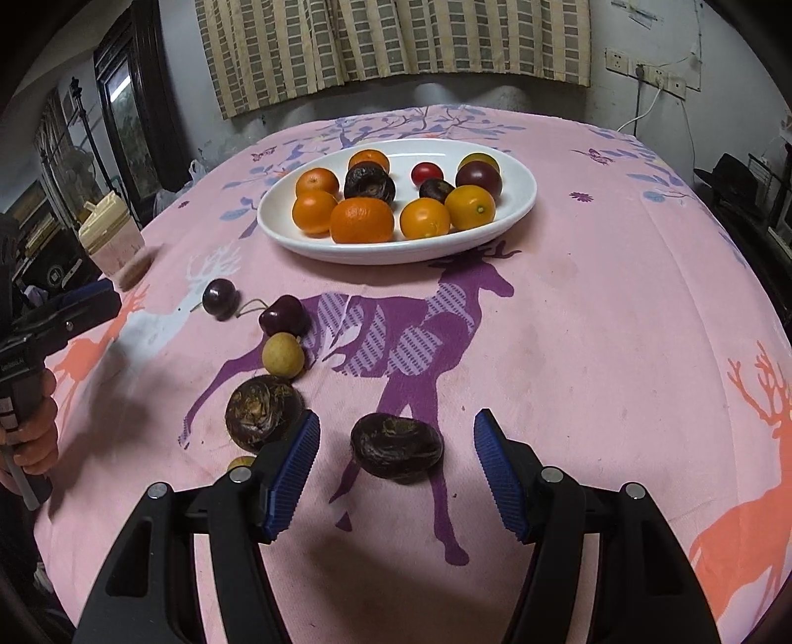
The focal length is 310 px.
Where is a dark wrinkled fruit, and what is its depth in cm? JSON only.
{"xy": [394, 448], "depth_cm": 10.8}
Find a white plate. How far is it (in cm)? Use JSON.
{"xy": [441, 246], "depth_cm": 17.3}
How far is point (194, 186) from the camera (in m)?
0.46
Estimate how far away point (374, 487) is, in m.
0.12
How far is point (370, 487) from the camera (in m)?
0.12
